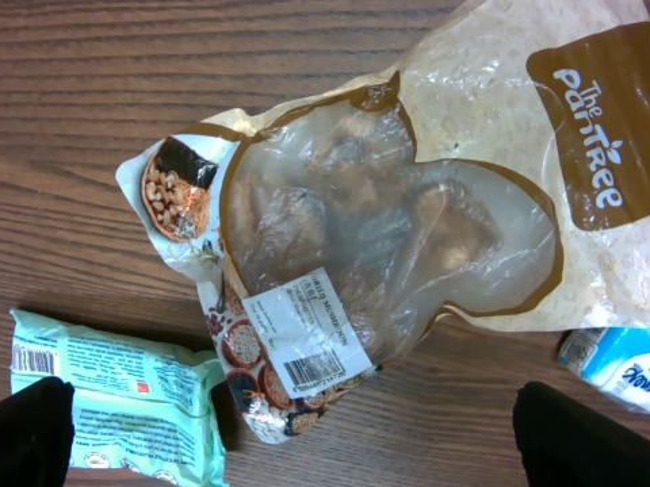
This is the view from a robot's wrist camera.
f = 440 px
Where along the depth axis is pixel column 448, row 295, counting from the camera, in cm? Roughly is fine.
18

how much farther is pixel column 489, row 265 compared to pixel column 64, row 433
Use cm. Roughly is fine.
9

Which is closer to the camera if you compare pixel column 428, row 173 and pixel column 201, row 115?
pixel column 428, row 173

